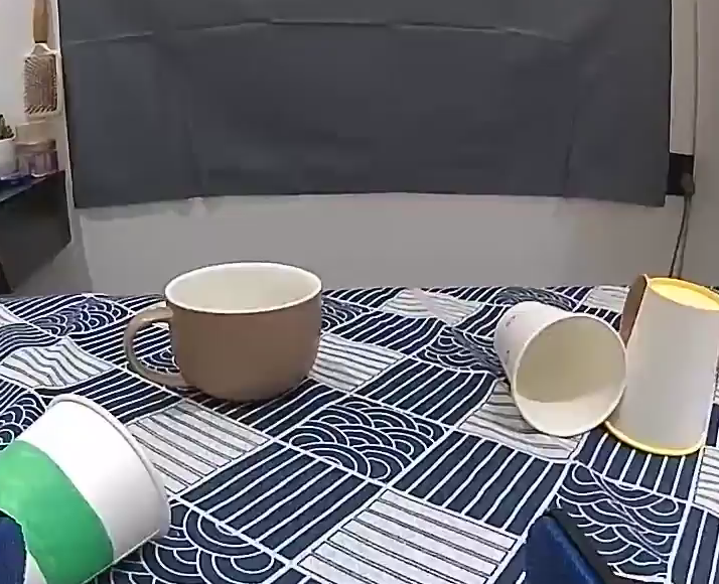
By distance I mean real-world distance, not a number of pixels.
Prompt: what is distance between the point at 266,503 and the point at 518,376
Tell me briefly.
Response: That's roughly 16 cm.

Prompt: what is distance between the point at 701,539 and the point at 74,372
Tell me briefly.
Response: That's roughly 42 cm.

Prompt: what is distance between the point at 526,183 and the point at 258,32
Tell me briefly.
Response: That's roughly 56 cm.

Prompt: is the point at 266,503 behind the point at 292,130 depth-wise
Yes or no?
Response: no

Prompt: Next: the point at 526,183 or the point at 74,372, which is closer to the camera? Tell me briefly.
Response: The nearer one is the point at 74,372.

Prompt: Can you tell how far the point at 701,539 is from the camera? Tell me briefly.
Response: The point at 701,539 sits about 26 cm away.

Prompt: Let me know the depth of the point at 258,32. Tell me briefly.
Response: Approximately 100 cm.

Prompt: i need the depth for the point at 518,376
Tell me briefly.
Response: I'd say 36 cm.

